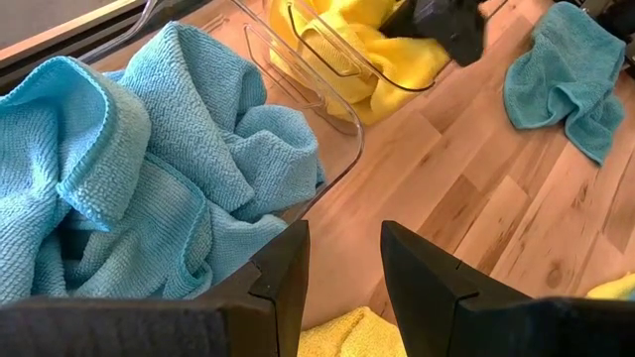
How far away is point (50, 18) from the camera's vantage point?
269mm

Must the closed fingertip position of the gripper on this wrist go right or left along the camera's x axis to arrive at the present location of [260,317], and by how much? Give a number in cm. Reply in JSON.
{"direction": "left", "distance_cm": 1.9}

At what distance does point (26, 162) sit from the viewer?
16.1 centimetres

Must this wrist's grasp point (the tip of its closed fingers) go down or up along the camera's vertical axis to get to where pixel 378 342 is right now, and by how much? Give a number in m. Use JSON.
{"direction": "down", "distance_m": 0.107}

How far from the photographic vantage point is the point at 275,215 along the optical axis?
7.89 inches

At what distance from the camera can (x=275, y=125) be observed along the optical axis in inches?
8.67

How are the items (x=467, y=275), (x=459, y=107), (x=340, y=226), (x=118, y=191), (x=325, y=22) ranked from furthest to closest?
(x=459, y=107) → (x=340, y=226) → (x=325, y=22) → (x=118, y=191) → (x=467, y=275)

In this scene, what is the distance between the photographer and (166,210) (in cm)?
16.4

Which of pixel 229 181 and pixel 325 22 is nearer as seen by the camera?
pixel 229 181

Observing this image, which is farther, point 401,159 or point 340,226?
point 401,159

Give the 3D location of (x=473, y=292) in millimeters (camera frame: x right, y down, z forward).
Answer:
(29, 21, 61)

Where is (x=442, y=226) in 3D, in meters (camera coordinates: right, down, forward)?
(0.125, 0.046, 0.330)

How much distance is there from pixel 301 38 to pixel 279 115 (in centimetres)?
9.3

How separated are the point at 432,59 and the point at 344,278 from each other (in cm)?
19.4

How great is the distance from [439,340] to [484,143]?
1.204 feet

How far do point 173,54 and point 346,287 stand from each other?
0.223 metres

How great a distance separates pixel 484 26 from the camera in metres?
0.207

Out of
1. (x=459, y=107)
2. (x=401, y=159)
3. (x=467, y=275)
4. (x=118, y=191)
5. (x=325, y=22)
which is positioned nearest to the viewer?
(x=467, y=275)

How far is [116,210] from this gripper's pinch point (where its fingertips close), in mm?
101

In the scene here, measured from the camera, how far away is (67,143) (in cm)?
16.6

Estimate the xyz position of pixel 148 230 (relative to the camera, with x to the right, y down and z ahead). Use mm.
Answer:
(-88, 25, 163)

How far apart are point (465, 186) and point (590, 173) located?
20.7 centimetres

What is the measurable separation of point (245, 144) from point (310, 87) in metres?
0.153

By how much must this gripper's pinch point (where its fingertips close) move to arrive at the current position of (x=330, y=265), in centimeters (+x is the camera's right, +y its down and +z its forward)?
(-0.1, 5.5, 17.6)

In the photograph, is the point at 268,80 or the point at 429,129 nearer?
the point at 268,80

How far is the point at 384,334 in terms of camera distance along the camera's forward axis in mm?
256

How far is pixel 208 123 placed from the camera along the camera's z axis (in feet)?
0.589
